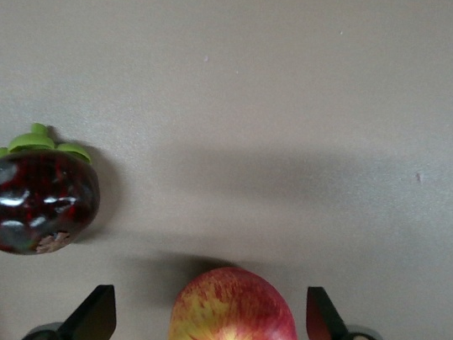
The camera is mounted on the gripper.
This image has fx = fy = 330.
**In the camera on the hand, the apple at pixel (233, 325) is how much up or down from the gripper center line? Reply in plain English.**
Viewed through the wrist-mounted camera, the apple at pixel (233, 325) is displaced vertically from the gripper's boresight by 0.4 cm down.

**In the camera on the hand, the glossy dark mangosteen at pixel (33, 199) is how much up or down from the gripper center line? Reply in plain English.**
Viewed through the wrist-mounted camera, the glossy dark mangosteen at pixel (33, 199) is displaced vertically from the gripper's boresight by 5.5 cm up.

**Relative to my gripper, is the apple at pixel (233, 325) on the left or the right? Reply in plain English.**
The lateral correction needed for the apple at pixel (233, 325) is to the right.

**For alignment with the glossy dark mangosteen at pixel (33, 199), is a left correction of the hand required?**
Yes.

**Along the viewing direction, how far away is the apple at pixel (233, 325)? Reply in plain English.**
From the viewpoint of this photo, the apple at pixel (233, 325) is 15.2 cm away.

